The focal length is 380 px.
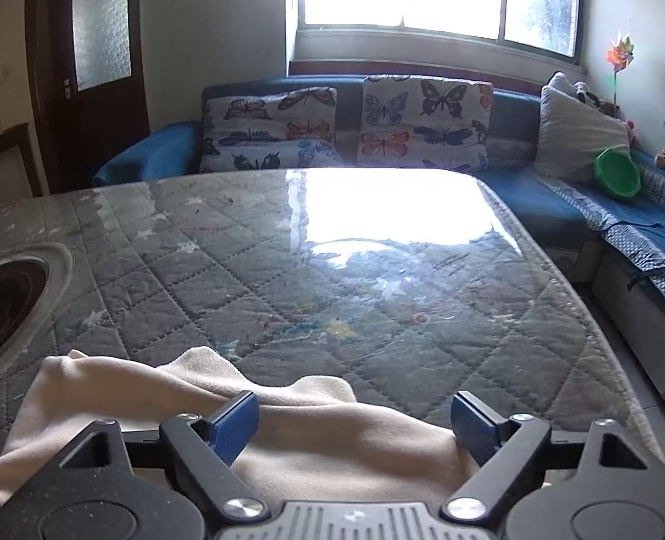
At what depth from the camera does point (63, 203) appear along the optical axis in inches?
19.71

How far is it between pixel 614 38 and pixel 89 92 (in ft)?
11.060

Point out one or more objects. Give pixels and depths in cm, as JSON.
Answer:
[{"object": "cream fleece garment", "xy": [160, 402], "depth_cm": 16.9}, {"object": "table", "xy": [355, 279], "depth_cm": 29.3}, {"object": "blue sofa", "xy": [524, 105], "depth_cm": 159.6}]

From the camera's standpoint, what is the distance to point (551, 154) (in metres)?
1.548

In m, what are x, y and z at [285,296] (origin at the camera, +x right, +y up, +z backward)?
(-0.035, -0.019, -0.276)

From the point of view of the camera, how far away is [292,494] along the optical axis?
0.437ft

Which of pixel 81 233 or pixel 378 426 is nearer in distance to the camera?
pixel 378 426

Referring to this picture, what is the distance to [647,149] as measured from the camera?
1561 mm

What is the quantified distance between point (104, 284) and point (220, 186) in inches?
9.03

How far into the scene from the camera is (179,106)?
174.5 cm

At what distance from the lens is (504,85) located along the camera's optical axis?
2.034 metres

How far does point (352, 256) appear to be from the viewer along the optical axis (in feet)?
1.057

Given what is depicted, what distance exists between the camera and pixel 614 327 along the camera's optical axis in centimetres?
113.4

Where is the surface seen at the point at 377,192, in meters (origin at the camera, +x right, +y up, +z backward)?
(0.053, 0.094, -0.448)

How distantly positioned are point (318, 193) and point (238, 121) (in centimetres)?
131.2

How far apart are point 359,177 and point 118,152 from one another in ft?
7.038

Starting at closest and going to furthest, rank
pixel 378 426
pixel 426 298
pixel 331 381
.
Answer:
1. pixel 378 426
2. pixel 331 381
3. pixel 426 298

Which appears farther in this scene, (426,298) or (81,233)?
(81,233)
